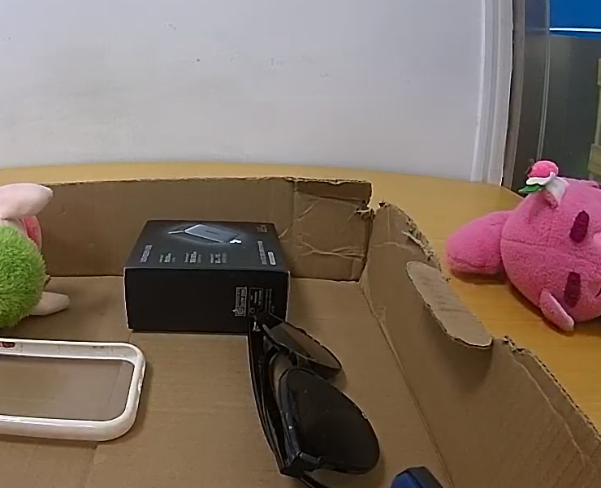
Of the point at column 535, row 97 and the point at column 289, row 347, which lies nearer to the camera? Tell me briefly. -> Going with the point at column 289, row 347.
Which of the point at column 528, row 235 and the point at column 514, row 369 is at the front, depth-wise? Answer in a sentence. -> It looks like the point at column 514, row 369 is nearer.
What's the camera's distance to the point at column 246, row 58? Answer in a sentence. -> The camera is 885 mm from the point at column 246, row 58.
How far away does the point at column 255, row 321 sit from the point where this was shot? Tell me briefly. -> Depth: 305 mm.
